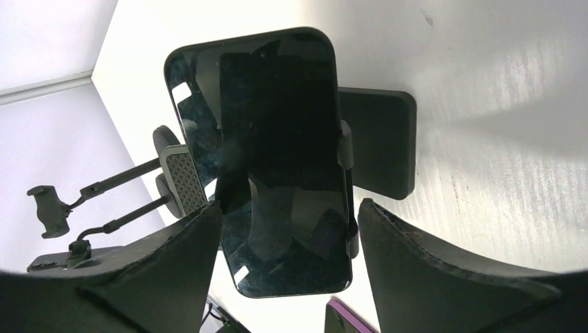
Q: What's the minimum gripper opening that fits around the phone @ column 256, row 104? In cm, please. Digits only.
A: 6.5
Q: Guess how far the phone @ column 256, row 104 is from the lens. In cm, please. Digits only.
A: 12.3
